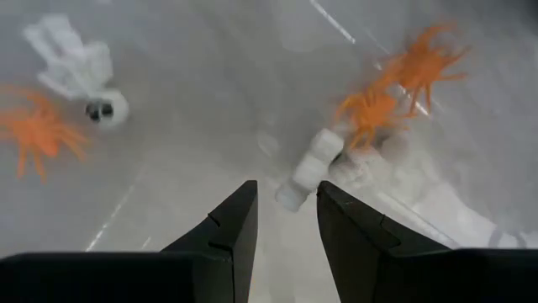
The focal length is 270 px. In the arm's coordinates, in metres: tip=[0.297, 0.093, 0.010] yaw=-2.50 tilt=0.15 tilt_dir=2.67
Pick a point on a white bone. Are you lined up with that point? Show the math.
White bone: at (307, 171)
Going straight down, the gripper lands at: (291, 186)
Error right in the image: about 0.007 m
Error up in the image: about 0.006 m
Image right, in the arm's axes = (cos(yaw), sin(yaw)) = (cos(-2.50), sin(-2.50)) = (-0.801, -0.598)
Image up, in the arm's axes = (-sin(yaw), cos(yaw)) = (0.598, -0.801)
Move = error right * image right + error up * image up = 0.007 * (-0.801, -0.598) + 0.006 * (0.598, -0.801) = (-0.002, -0.009) m
Target = tip + move = (0.297, 0.093) + (-0.002, -0.009) = (0.295, 0.084) m
Distance to move = sqrt((-0.002)^2 + (-0.009)^2) = 0.009 m
Lined up (within 0.02 m)? 0.009 < 0.02, so yes
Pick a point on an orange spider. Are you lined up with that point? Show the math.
Orange spider: at (369, 109)
Going straight down, the gripper lands at: (291, 186)
Error right in the image: about 0.034 m
Error up in the image: about 0.028 m
Image right, in the arm's axes = (cos(yaw), sin(yaw)) = (cos(-2.50), sin(-2.50)) = (-0.801, -0.598)
Image up, in the arm's axes = (-sin(yaw), cos(yaw)) = (0.598, -0.801)
Move = error right * image right + error up * image up = 0.034 * (-0.801, -0.598) + 0.028 * (0.598, -0.801) = (-0.010, -0.043) m
Target = tip + move = (0.297, 0.093) + (-0.010, -0.043) = (0.287, 0.050) m
Distance to move = sqrt((-0.010)^2 + (-0.043)^2) = 0.044 m
Lined up (within 0.02 m)? 0.044 >= 0.02, so no
